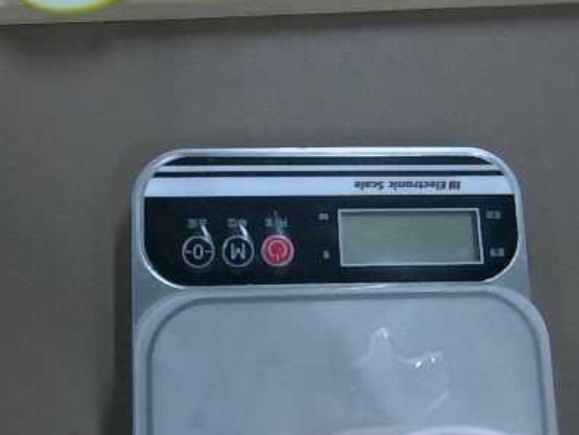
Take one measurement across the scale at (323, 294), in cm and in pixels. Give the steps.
True size ≈ 14.3 cm
Opposite edges: (134, 360), (548, 357)
Size in pixels = √((548 − 134)² + (360 − 357)²) = 414 px
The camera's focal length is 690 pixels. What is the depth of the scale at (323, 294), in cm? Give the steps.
Depth = focal length × true size / size in pixels = 690 × 14.3 / 414 = 23.8 cm
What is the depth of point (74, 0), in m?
0.26
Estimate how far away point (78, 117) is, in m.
0.27
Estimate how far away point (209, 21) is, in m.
0.28
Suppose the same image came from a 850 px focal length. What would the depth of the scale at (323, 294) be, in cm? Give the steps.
Depth = focal length × true size / size in pixels = 850 × 14.3 / 414 = 29.4 cm
